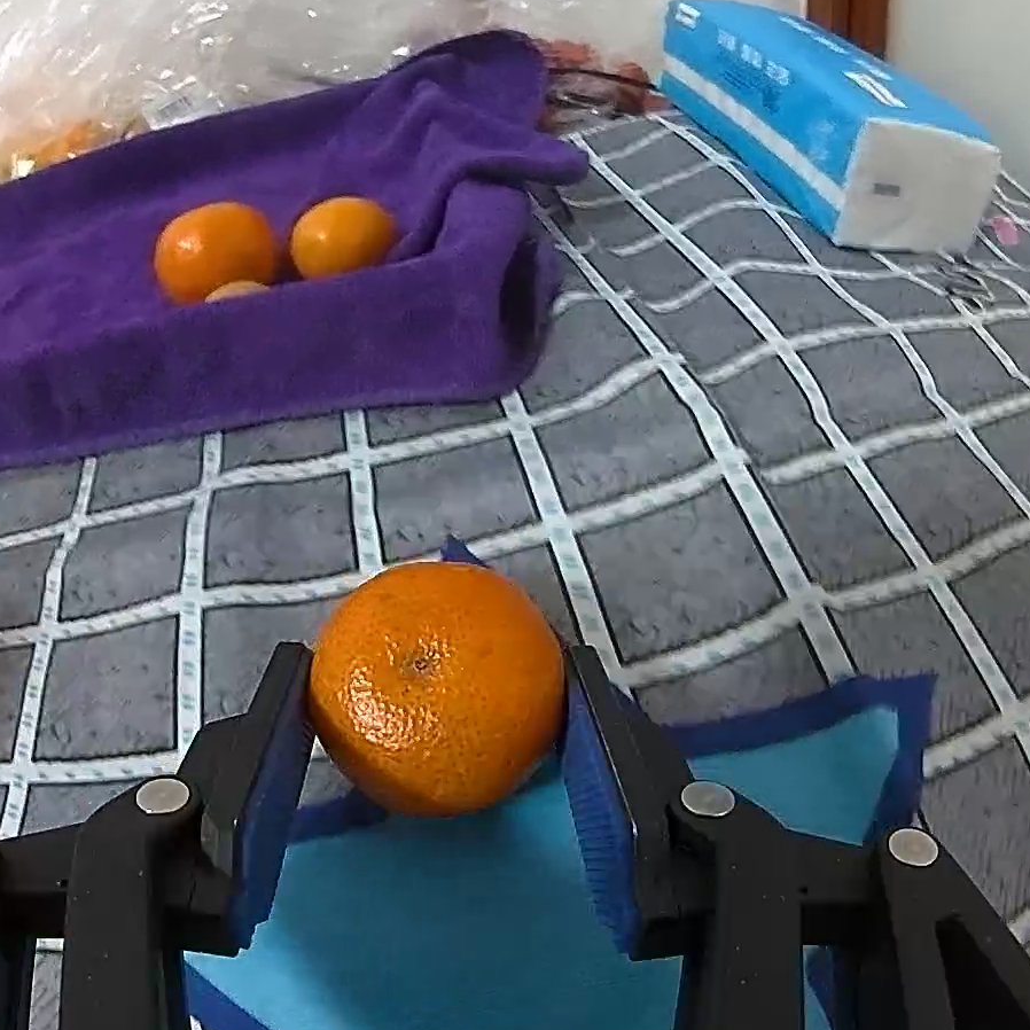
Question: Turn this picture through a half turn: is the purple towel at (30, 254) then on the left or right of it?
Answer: right

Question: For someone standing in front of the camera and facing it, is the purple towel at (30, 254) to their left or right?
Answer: right

